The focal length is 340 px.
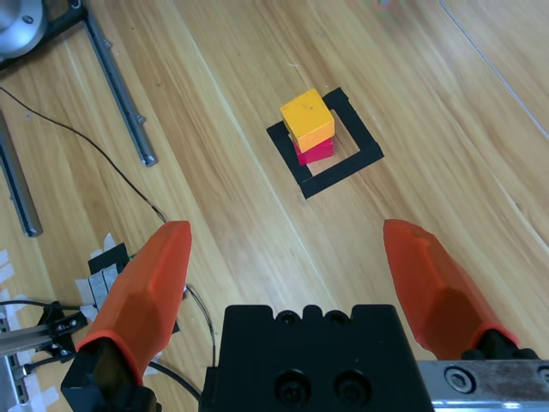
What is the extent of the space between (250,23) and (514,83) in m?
0.33

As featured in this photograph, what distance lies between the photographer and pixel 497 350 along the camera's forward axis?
0.08m

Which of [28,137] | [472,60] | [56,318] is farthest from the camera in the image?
[28,137]

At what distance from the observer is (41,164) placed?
47.0 centimetres

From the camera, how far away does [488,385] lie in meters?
0.07

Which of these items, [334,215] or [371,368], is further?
[334,215]

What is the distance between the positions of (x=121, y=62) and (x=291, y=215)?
33.1 centimetres

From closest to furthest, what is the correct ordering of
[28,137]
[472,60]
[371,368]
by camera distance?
[371,368], [472,60], [28,137]

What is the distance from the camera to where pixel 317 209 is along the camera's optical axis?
38.9cm

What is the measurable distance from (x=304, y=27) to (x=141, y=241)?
13.53 inches

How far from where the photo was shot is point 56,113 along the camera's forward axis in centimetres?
47.9

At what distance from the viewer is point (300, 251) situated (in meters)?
0.38

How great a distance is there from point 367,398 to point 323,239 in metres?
0.32

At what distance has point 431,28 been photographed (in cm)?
39.7

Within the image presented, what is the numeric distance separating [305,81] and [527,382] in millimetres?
399

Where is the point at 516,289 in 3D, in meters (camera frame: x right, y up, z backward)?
(0.246, -0.078, -0.338)

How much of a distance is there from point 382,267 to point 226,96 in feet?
0.93

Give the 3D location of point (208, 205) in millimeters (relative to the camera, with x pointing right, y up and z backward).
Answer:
(-80, 9, -414)

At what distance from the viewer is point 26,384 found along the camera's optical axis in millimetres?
421

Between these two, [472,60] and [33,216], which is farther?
[33,216]

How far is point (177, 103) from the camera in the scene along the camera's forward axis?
1.461ft

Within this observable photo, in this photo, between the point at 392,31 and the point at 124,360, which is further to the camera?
the point at 392,31

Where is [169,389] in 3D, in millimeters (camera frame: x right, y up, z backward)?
(-122, -204, -386)
